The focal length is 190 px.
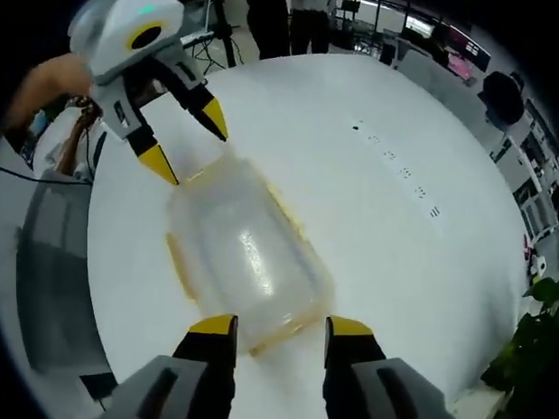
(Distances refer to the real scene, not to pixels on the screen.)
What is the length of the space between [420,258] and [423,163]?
0.196 meters

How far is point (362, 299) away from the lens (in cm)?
19.1

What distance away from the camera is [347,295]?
195mm

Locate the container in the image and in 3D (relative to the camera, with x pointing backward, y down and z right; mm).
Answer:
(245,256), at (-221, 56, -41)

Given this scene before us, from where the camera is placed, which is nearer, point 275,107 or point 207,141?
point 207,141

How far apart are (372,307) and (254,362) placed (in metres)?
0.153

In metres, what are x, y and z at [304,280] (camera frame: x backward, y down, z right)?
(-0.206, 0.081, 0.029)

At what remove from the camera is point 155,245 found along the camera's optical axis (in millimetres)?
230

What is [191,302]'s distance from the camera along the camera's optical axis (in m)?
0.195

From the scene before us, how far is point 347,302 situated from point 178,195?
0.917 feet

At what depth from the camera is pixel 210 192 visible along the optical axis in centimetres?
26.5

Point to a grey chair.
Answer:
(55, 283)

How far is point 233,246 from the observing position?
0.227 m

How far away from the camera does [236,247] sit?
0.742ft

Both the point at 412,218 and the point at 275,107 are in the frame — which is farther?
the point at 275,107

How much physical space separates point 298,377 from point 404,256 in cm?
20.3

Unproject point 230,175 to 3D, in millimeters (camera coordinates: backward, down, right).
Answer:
(-277, -52, -73)

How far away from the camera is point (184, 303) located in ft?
0.635

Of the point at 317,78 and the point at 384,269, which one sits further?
the point at 317,78
